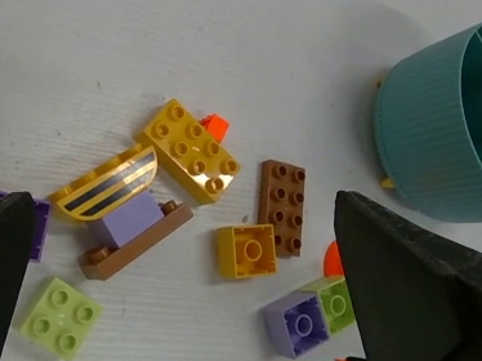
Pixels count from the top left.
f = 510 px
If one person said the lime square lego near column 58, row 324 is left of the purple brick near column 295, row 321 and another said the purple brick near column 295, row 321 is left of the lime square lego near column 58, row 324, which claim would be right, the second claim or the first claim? The first claim
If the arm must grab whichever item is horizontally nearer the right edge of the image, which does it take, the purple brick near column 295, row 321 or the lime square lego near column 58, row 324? The purple brick
